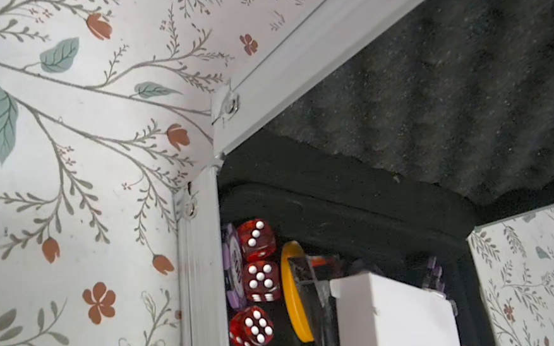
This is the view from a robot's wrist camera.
Point (211, 249) has a depth from the camera of 185 mm.
Checking point (246, 170) against point (385, 155), the farther from the camera turns out to be point (385, 155).
Point (118, 143) sits 214 mm from the camera.
The estimated distance from point (211, 249) to point (118, 143) is 77 mm.
The image puts point (254, 172) at a depth of 219 mm.
Going straight from point (246, 170) to point (385, 155) covers 81 mm.
Measured from the camera, point (403, 120) is 228 mm away.
